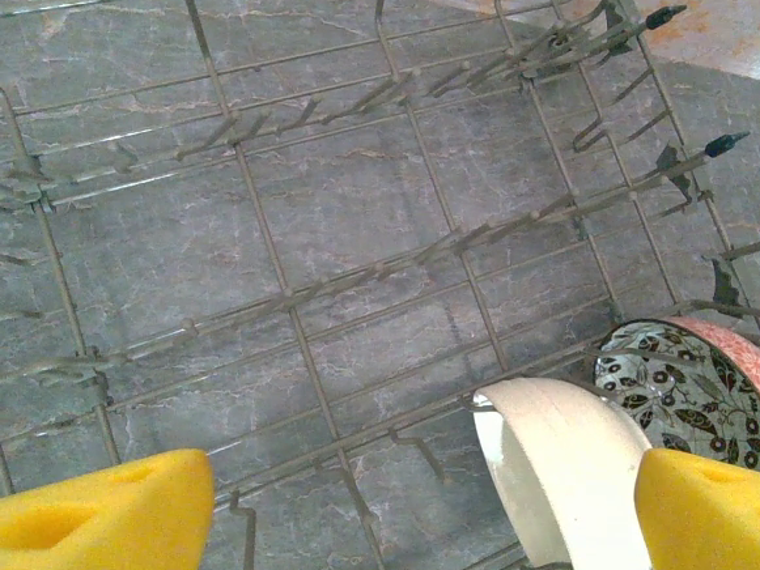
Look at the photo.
The lateral move that lines the hand up with the leaf-print bowl near (708, 394) is 17cm right.
Relative to the jaws, the side-to-side position of the white bowl near (563, 449) is 6cm right.
